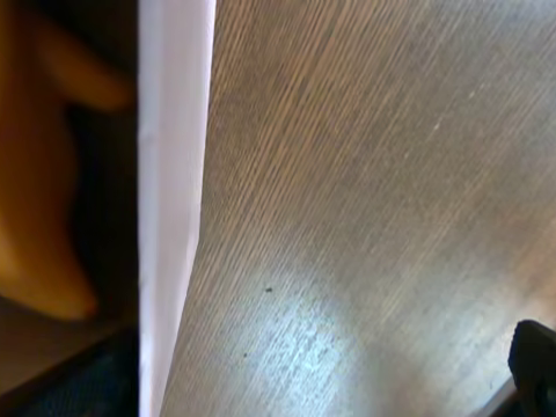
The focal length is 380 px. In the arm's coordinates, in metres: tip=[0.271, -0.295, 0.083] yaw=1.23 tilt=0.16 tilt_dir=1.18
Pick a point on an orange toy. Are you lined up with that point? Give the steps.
Orange toy: at (31, 71)
Spot straight below the gripper: (301, 194)
Gap right in the picture ≈ -0.080 m
Gap up in the picture ≈ 0.060 m
Picture right, in the arm's axes = (cos(yaw), sin(yaw)) = (cos(1.23), sin(1.23)) = (0.334, 0.942)
Picture up, in the arm's axes = (-sin(yaw), cos(yaw)) = (-0.942, 0.334)
Move = gap right × picture right + gap up × picture up = -0.080 × (0.334, 0.942) + 0.060 × (-0.942, 0.334) = (-0.083, -0.055) m
Target = tip + move = (0.271, -0.295) + (-0.083, -0.055) = (0.188, -0.350) m
Distance to move = √((-0.083)² + (-0.055)²) = 0.100 m
Lined up (within 0.02 m)? 0.100 ≥ 0.02, so no
